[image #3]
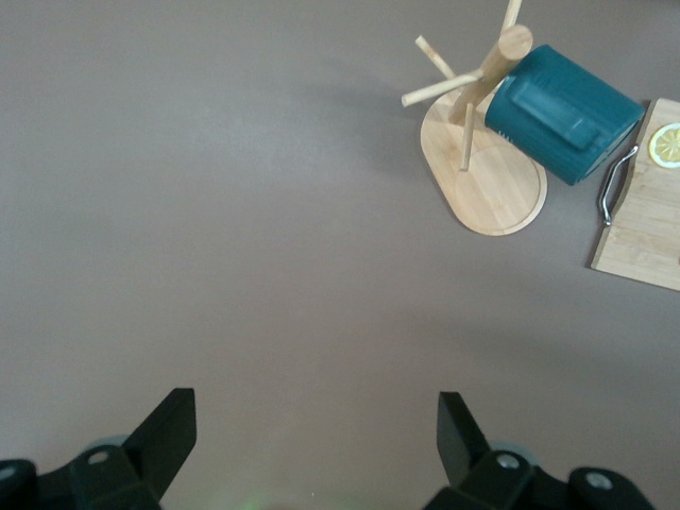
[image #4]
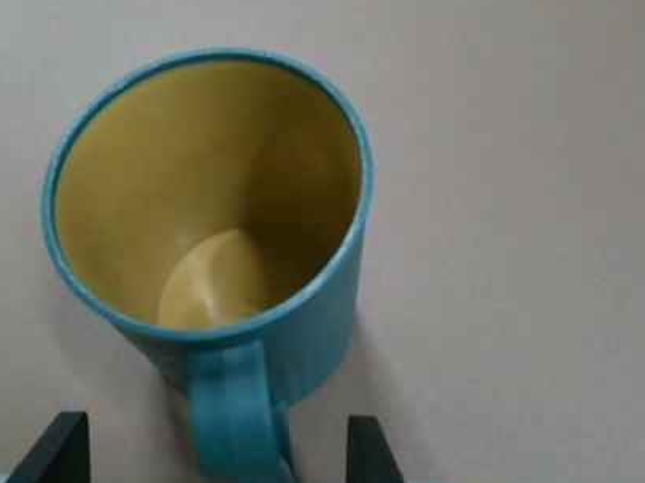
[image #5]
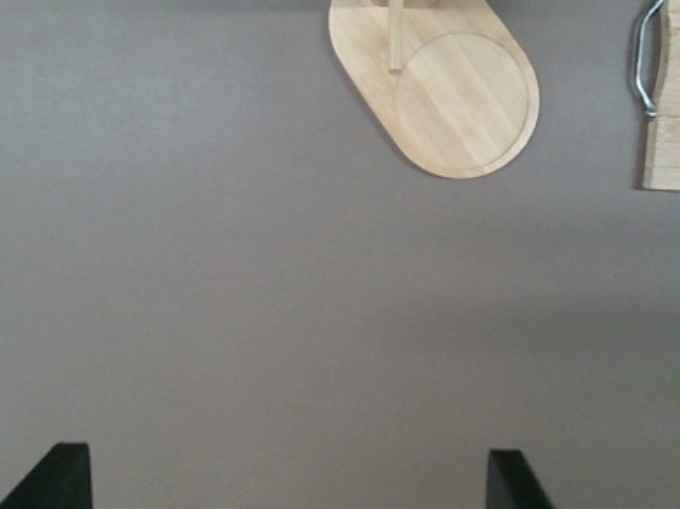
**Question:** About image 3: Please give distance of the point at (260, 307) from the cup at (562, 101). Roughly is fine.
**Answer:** 50 centimeters

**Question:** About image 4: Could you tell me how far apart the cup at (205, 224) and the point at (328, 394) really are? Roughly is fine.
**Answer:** 8 centimeters

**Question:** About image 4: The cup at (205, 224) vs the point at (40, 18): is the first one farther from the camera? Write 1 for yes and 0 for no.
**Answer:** 0

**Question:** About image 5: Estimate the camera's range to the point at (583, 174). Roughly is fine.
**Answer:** 61 centimeters

